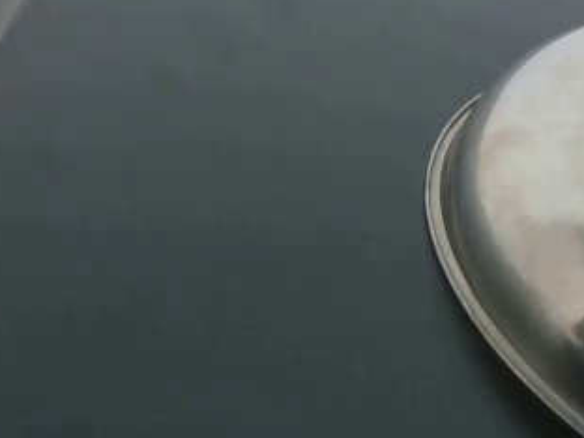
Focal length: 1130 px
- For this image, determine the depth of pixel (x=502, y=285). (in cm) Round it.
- around 28 cm
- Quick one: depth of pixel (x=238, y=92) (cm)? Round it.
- around 34 cm
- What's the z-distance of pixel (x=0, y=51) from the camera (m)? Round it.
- around 0.34 m
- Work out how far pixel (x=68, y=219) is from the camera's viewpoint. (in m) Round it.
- around 0.28 m
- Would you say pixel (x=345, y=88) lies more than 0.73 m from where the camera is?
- no
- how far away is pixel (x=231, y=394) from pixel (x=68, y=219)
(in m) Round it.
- around 0.07 m
